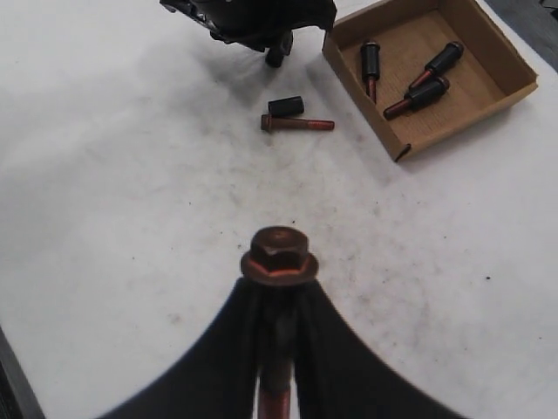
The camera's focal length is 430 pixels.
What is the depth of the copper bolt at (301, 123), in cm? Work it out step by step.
Real span ≈ 7.3 cm
Edge pixels: (261, 123), (334, 123)
Apparent span = 334 − 261 = 73 px
Distance from the camera = focal length × real span ÷ apparent span = 430 × 7.3 ÷ 73 = 43.0 cm
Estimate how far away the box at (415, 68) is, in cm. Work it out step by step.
Real span ≈ 16.2 cm
Edge pixels: (358, 106), (490, 20)
Apparent span = √((490 − 358)² + (106 − 20)²) = 158 px
Distance from the camera = focal length × real span ÷ apparent span = 430 × 16.2 ÷ 158 = 44.1 cm
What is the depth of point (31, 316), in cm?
36.2
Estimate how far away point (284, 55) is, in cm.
45.8
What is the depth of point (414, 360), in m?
0.36
